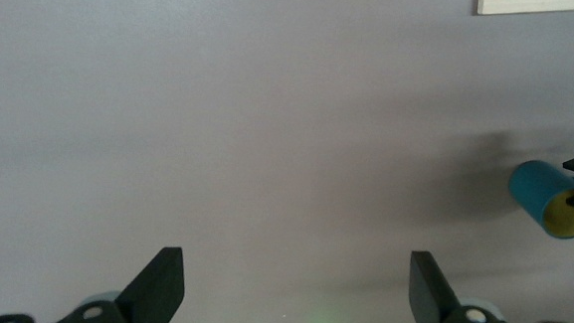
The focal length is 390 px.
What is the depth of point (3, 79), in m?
0.527
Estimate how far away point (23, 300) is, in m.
0.640
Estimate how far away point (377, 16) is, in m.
0.521
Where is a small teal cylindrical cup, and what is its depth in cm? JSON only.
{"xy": [540, 187], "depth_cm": 54.0}
